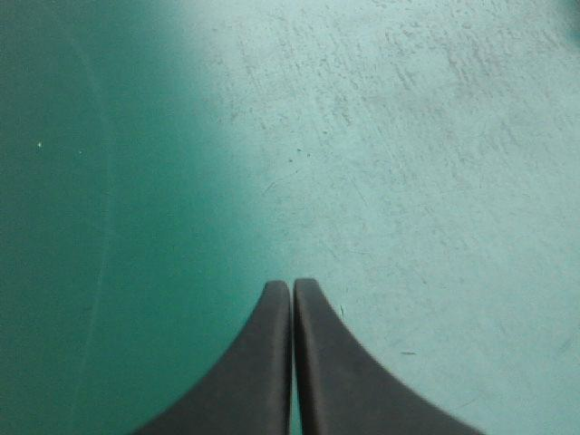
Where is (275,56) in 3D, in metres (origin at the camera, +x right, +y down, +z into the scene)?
(-0.011, -0.145, 0.469)

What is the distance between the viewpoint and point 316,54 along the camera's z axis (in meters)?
0.46

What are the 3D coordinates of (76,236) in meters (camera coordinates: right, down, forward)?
(-0.178, 0.035, 0.384)

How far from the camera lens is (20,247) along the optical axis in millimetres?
384

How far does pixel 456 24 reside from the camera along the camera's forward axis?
460mm

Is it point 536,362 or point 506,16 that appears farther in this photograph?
point 506,16

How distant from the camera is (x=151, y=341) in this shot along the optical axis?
0.33 meters

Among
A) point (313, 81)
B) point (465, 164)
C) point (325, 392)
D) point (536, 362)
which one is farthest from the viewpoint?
point (313, 81)

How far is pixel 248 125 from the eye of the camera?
426 mm

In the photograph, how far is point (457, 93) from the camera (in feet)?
1.36

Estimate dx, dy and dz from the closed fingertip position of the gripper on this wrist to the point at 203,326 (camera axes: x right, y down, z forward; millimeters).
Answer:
(-63, 65, 210)

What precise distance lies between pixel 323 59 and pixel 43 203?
299mm

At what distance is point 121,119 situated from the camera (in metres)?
0.45

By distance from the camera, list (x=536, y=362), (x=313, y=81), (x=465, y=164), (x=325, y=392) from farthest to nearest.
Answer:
(x=313, y=81) > (x=465, y=164) > (x=536, y=362) > (x=325, y=392)

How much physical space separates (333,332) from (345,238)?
26.8 cm

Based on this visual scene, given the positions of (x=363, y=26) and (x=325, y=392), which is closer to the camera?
(x=325, y=392)

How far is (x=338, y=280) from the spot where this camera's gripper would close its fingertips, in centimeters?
22.2

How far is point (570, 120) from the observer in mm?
383

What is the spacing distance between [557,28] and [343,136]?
0.24m

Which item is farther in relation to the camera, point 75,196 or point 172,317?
point 75,196

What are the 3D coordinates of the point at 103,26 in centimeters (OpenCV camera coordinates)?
(-21.3, -19.7, 52.7)

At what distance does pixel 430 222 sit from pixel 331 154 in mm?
103

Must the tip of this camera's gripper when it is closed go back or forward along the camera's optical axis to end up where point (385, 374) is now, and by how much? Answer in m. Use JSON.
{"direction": "back", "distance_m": 0.045}

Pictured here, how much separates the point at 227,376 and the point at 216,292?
0.28 metres

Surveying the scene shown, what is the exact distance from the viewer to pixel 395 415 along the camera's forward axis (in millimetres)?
61

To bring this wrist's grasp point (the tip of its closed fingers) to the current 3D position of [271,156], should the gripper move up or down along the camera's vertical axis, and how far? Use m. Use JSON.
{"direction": "up", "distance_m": 0.067}

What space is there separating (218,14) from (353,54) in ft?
0.55
